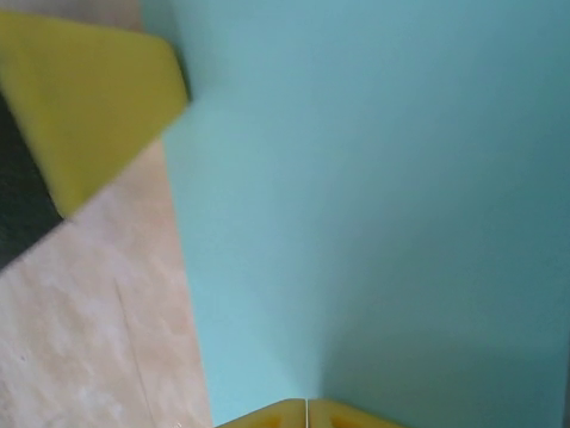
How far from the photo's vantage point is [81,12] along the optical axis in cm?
12.8

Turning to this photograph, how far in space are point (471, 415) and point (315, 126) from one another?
0.189ft

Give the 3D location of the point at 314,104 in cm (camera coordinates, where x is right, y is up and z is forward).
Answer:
(0.5, 1.9, 8.4)

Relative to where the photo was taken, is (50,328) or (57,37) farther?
(50,328)

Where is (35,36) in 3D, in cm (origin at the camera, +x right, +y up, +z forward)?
(-3.5, 2.5, 6.9)

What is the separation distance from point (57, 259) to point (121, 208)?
0.059 m

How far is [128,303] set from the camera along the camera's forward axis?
15.2 centimetres

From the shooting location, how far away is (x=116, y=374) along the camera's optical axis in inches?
6.84

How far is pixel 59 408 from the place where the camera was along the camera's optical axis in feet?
0.749

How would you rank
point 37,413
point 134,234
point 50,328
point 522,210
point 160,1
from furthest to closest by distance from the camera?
point 37,413 > point 50,328 > point 134,234 > point 160,1 > point 522,210

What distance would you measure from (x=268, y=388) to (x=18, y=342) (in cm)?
19.0

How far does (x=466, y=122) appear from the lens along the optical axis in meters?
0.068

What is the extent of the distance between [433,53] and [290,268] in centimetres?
5.0

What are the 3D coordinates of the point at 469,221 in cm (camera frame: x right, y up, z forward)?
(2.8, -0.1, 7.1)

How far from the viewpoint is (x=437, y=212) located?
74 mm

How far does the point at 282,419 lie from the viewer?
78mm

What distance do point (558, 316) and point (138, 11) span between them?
106mm

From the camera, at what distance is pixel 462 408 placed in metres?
0.078

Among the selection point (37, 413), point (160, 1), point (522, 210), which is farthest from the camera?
point (37, 413)

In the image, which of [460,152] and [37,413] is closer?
[460,152]

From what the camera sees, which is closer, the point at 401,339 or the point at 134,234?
the point at 401,339

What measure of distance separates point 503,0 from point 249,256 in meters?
0.069

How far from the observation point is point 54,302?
0.194 metres
